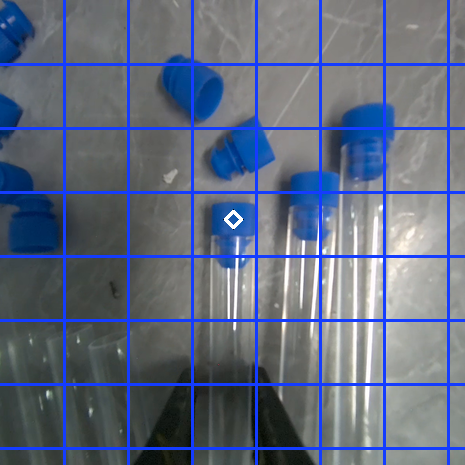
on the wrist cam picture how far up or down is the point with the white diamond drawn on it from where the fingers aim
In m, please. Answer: 0.053 up
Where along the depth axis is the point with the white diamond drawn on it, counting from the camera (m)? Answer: 0.087
